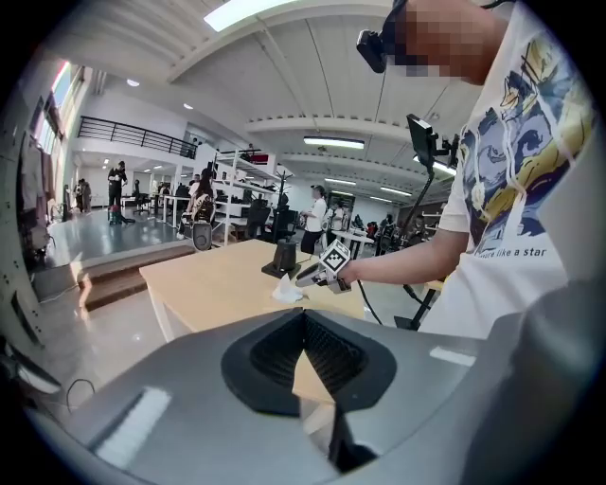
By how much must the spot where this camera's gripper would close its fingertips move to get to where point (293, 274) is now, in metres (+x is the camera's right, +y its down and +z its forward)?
(-0.056, 0.139, 0.664)

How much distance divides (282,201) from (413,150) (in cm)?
298.4

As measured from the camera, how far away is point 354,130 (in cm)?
199.8

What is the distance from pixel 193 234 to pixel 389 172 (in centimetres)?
486.0

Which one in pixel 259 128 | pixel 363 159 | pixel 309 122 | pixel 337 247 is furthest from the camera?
pixel 363 159

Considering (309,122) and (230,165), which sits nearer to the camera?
(309,122)

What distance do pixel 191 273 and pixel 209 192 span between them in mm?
1928

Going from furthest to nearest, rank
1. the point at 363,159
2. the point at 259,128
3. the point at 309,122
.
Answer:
the point at 363,159
the point at 259,128
the point at 309,122

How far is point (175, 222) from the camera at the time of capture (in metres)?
2.718

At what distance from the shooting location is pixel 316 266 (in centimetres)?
48.7

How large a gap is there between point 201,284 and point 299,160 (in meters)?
4.671

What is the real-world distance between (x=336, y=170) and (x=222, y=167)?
3744 mm

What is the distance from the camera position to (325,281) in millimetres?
463

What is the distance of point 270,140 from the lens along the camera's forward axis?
3393 millimetres

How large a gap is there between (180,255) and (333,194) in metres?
4.796

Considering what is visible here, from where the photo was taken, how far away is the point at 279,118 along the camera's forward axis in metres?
2.303

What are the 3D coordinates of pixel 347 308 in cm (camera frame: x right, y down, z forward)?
(20.2, 30.0, 57.1)

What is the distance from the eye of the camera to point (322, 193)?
2.633 m

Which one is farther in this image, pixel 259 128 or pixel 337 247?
pixel 259 128

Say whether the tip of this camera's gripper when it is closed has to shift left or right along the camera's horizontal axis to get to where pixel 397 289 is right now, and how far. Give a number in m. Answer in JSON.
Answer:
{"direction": "right", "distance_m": 1.851}

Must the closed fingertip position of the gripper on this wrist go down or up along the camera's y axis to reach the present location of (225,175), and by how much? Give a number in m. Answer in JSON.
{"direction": "up", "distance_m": 1.345}

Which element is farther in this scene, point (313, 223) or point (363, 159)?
point (363, 159)

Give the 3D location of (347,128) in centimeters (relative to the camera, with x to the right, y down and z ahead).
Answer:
(78.5, -188.9, 199.8)

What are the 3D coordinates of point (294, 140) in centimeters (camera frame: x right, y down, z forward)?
(-17.4, -257.2, 327.3)

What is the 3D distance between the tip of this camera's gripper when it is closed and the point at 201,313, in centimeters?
48.7

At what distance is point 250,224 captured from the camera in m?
2.386

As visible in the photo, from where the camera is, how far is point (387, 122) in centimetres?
175.9
